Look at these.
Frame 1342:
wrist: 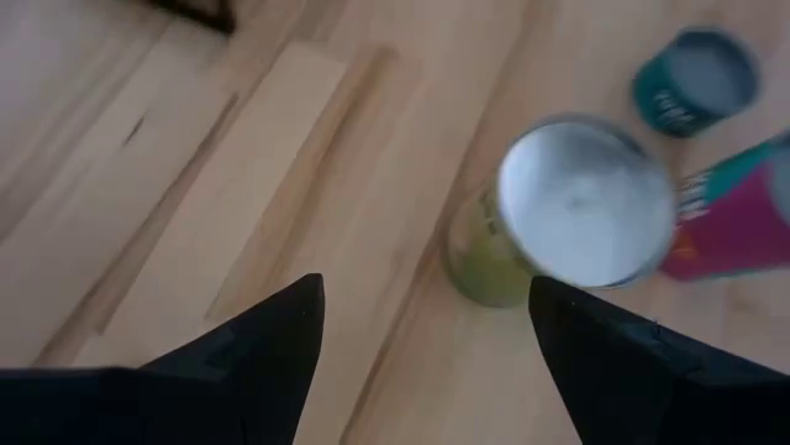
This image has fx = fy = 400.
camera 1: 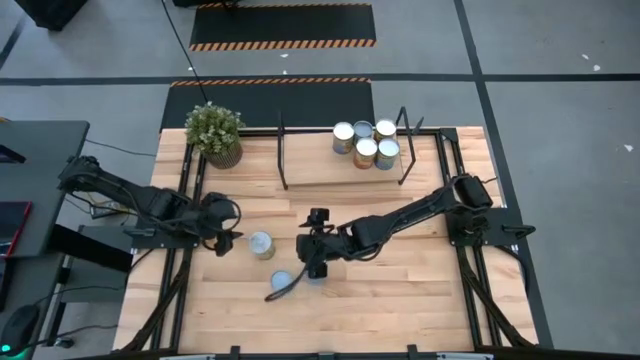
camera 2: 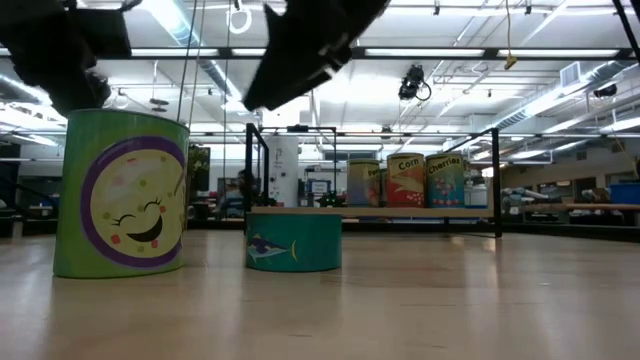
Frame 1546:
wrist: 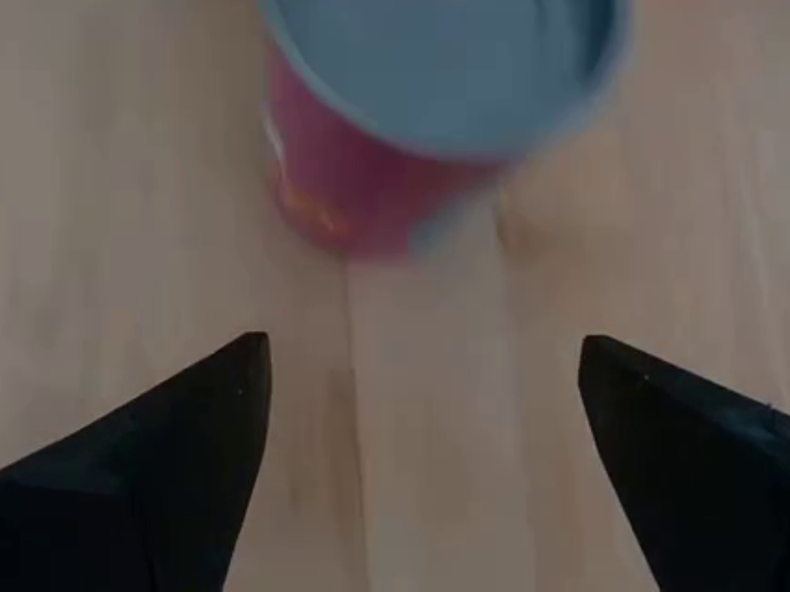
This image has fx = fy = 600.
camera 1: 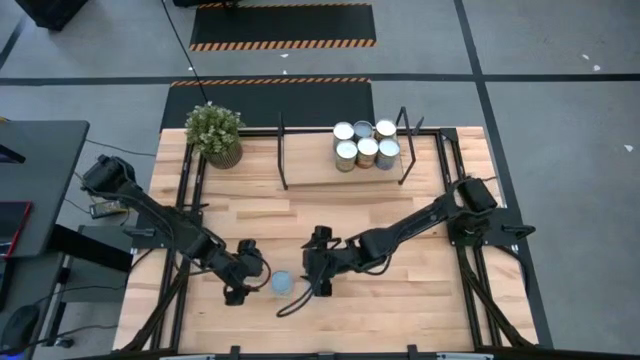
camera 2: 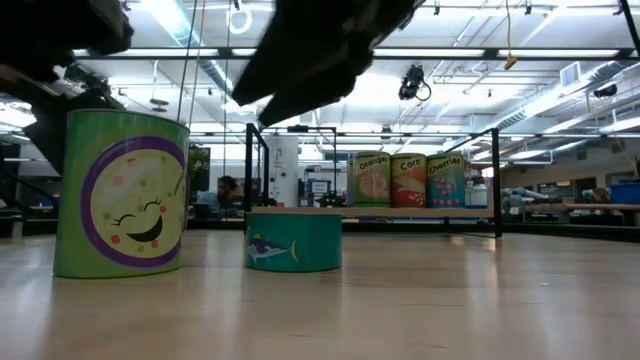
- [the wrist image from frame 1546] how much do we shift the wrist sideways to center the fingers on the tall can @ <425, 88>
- left by 0.2 cm
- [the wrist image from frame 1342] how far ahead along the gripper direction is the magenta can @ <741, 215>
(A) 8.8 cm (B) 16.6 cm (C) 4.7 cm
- A
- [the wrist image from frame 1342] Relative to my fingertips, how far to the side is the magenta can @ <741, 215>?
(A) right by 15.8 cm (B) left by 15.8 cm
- A
